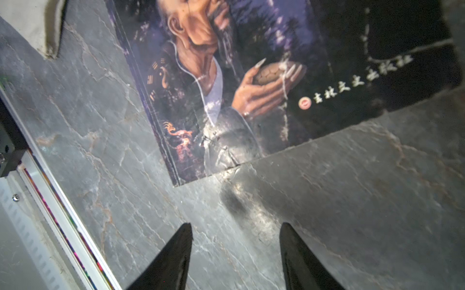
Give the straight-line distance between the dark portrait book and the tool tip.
8.3 centimetres

